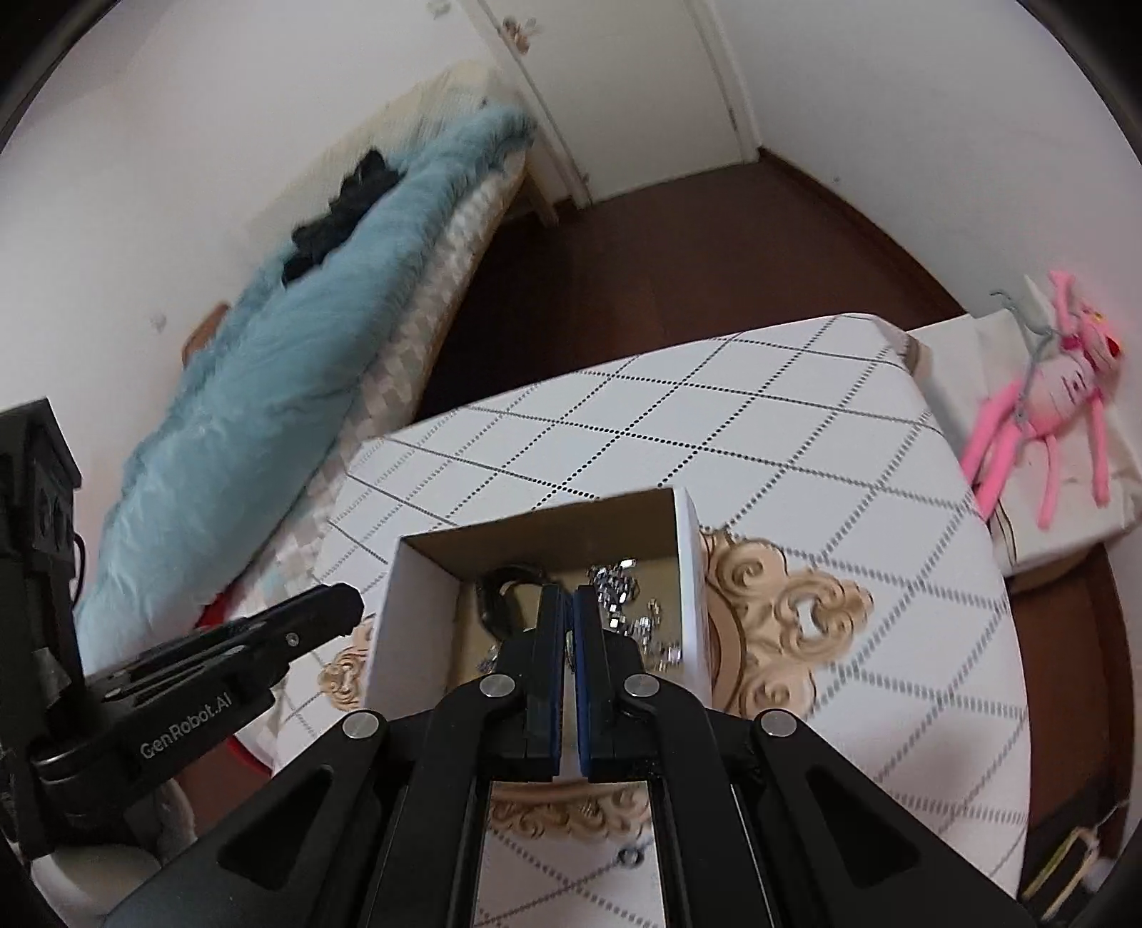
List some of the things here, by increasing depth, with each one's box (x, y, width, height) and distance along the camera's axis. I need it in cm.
1. small metal ring: [617, 844, 28, 25]; 16.7 cm
2. white cardboard box: [363, 488, 349, 231]; 26.2 cm
3. bed: [76, 62, 478, 609]; 35.3 cm
4. blue fluffy blanket: [76, 106, 456, 567]; 39.3 cm
5. black cloth: [282, 149, 118, 136]; 108.4 cm

